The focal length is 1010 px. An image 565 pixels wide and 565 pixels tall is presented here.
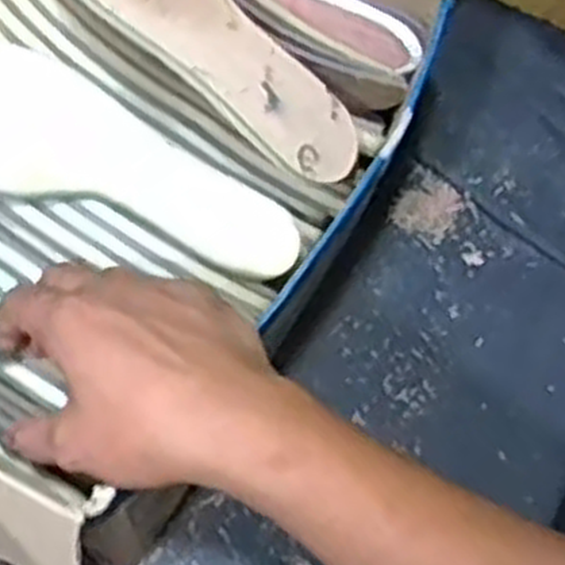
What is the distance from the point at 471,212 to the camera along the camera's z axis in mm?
711

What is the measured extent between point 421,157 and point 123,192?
0.838 feet

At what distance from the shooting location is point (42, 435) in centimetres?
45.4

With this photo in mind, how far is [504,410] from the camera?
664mm

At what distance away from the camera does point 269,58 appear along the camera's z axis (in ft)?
1.731

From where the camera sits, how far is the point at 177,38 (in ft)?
1.656

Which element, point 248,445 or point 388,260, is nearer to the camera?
point 248,445

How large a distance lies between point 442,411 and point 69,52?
12.69 inches

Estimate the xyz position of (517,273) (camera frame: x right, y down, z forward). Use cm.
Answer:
(16.0, -0.8, 70.2)

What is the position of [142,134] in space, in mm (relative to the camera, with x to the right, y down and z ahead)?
(-80, -85, 573)

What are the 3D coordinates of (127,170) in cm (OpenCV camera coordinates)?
(-8.7, -6.3, 56.5)

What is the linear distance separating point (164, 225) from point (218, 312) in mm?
122

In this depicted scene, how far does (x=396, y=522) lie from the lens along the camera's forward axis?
1.391 ft

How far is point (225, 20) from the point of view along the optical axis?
1.696ft

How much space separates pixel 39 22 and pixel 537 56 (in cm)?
39.6

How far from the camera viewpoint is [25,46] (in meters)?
0.567

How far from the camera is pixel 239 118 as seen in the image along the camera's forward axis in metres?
0.518

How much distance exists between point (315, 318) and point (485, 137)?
0.197 meters

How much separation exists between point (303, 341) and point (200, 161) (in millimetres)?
145
